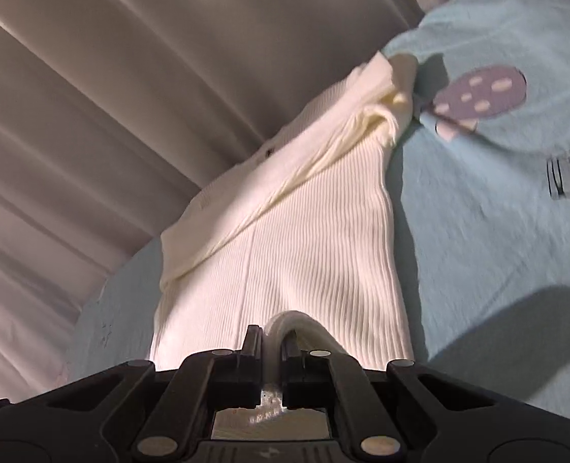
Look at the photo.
estimated depth of the point at <45, 303> (centimetres): 85.0
more remote of the point at <510, 200> and the point at <175, 128>: point at <175, 128>
nearer the camera, the point at <27, 84> or the point at <92, 197>: point at <27, 84>
the point at <207, 38> depth value (centimetres): 52.0
